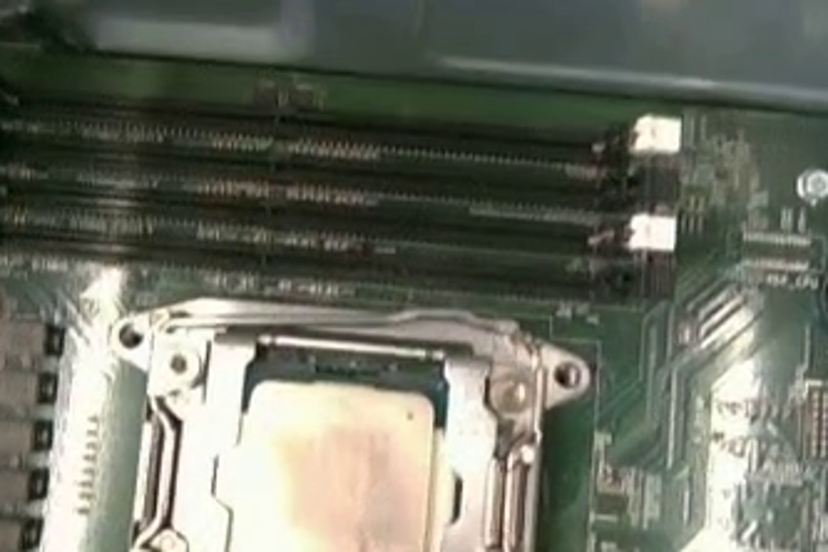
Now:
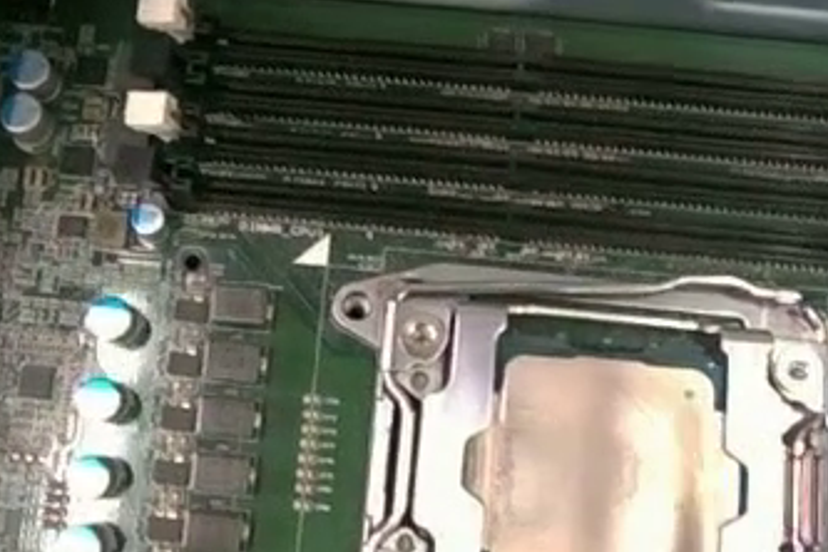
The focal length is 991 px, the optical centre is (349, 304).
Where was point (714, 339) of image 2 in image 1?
[439, 365]
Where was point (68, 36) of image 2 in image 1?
out of view
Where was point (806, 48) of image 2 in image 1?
[542, 97]
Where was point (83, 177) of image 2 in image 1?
out of view
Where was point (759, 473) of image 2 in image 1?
[473, 483]
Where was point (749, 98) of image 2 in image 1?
[486, 145]
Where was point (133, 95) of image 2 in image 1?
out of view
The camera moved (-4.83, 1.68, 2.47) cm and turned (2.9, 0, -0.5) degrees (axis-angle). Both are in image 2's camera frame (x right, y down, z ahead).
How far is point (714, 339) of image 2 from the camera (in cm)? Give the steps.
Match in image 1: (439, 365)
Lens distortion: small
With the camera's turn undone = (439, 365) rotated by (-2.9, 0, 0.5) degrees = (439, 416)
Disparity in x = 439 − 714 = -275 px
Pixels from centre = 439 − 349 = 90 px
Depth = (focal length × move right − pixels from centre × move ahead) ÷ disparity = (991 × (-4.83) − 90 × 2.47) ÷ (-275) = (-4786.53 − 222.3) ÷ (-275) = -5008.83 ÷ (-275) = 18.2 cm
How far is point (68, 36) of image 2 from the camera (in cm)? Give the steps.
Match in image 1: out of view, so can't triangulate
Depth by eye ≈ 19.8 cm
